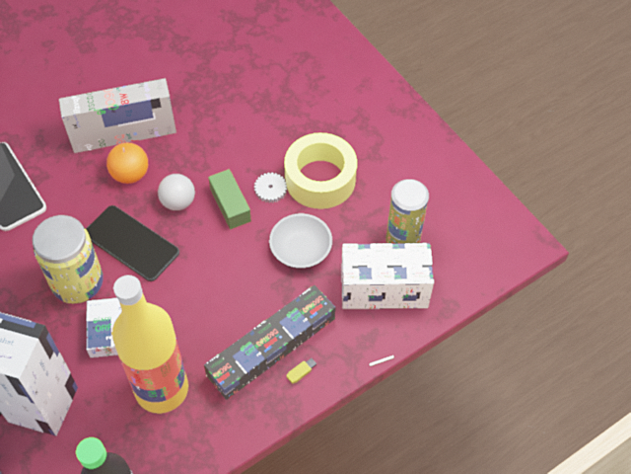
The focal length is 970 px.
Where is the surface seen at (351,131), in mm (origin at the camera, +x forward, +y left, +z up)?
(1613, -60, 175)

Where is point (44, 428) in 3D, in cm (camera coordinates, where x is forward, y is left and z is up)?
(131.9, 36.9, -26.0)

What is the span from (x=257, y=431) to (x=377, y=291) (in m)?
0.260

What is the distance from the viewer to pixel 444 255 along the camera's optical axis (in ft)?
4.890

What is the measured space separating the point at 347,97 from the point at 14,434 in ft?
2.503

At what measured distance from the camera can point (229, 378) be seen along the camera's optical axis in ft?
4.395

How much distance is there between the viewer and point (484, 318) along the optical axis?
229.6 centimetres

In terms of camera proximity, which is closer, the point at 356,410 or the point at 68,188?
the point at 68,188

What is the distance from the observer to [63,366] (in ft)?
4.263

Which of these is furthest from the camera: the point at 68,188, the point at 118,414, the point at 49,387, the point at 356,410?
the point at 356,410

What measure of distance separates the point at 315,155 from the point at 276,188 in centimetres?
8.7

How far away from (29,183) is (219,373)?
47.2cm

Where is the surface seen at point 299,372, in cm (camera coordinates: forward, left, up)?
(137.9, 2.3, -19.3)

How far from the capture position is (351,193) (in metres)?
1.548

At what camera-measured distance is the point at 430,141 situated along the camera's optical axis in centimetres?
160.3

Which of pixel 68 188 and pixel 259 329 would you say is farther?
pixel 68 188

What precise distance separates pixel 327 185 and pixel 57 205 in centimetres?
43.1

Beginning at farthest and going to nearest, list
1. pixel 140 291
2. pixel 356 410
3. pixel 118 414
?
pixel 356 410 > pixel 118 414 > pixel 140 291

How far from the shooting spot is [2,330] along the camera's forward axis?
3.931 feet

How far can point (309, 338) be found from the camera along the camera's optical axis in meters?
1.414

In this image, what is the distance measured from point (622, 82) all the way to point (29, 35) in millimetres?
1661

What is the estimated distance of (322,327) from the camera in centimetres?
142.1

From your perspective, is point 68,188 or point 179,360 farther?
point 68,188
